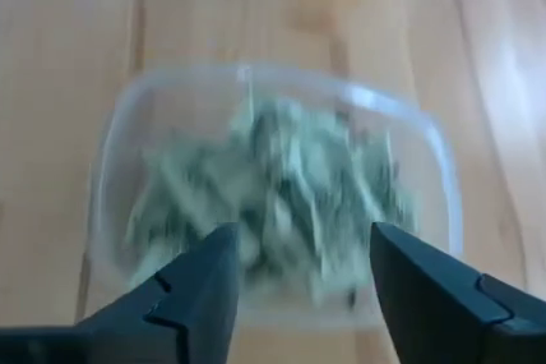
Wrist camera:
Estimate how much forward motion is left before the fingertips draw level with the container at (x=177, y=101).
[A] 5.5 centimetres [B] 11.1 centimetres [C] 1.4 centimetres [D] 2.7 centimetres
B
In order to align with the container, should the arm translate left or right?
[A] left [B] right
A
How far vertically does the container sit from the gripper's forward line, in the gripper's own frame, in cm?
up 1.7 centimetres
